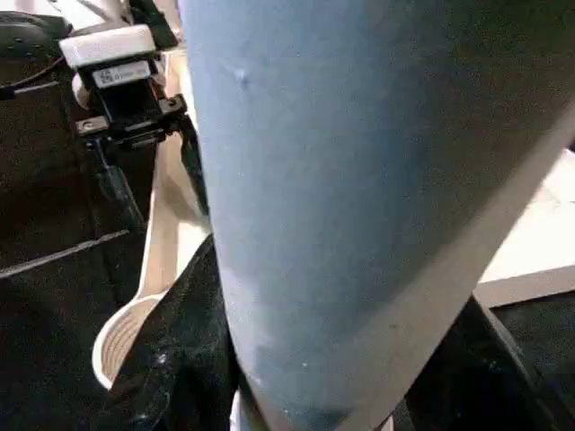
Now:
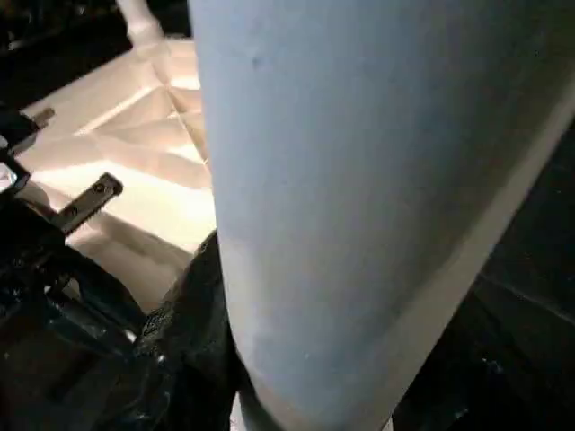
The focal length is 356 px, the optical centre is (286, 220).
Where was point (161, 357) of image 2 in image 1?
on the gripper
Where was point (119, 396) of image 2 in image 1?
on the gripper
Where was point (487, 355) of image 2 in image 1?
on the gripper
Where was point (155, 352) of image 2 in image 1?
on the gripper
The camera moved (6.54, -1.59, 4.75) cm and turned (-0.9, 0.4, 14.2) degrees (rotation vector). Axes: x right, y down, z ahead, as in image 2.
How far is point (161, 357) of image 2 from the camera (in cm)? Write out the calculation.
In image 1: it moves with the camera, so can't triangulate
Depth by eye ≈ 6.2 cm
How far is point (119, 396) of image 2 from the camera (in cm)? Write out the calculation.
In image 1: it moves with the camera, so can't triangulate
Depth by eye ≈ 5.8 cm
